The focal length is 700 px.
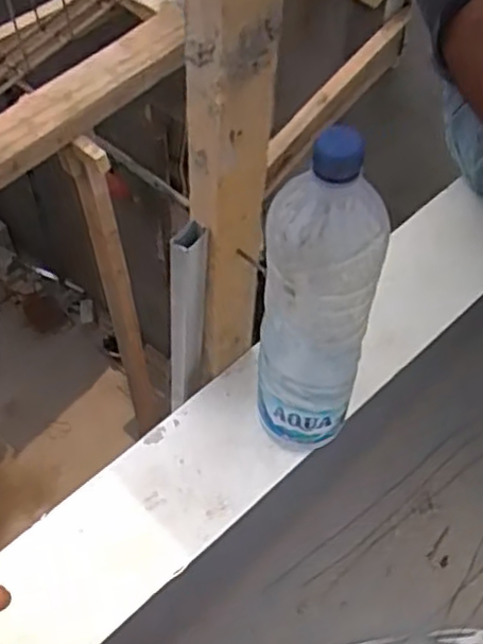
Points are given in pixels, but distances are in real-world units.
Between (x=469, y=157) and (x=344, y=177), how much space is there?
44.4cm

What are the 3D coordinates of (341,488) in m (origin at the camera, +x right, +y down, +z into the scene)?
(0.123, 0.206, 0.831)

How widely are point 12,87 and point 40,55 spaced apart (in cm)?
11.3

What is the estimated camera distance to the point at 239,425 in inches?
27.30

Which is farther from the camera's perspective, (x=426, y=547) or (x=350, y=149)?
(x=426, y=547)

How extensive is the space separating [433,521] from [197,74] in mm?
590

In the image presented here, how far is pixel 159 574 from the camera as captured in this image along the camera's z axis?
0.586 metres

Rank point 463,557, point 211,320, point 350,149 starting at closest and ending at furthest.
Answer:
point 350,149, point 211,320, point 463,557

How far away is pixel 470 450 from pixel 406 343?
0.219 meters

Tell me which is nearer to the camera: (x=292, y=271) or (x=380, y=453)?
(x=292, y=271)

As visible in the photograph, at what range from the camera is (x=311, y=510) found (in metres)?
0.809

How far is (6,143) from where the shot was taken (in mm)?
1875

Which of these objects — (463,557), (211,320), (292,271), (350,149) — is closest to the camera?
(350,149)

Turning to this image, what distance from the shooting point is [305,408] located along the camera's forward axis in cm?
61.4

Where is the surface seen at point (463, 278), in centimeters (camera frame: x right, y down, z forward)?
(25.1, -4.2, 81.7)

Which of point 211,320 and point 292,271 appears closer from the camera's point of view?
point 292,271

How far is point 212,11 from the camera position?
47.4 cm

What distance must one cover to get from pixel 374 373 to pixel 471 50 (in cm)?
29.7

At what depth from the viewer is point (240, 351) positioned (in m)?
0.737

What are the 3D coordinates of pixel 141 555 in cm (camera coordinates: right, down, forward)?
(-9.0, 21.1, 59.8)

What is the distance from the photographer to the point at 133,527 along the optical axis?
2.021 feet

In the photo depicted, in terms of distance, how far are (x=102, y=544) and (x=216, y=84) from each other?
0.380 metres

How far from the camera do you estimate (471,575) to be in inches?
31.28
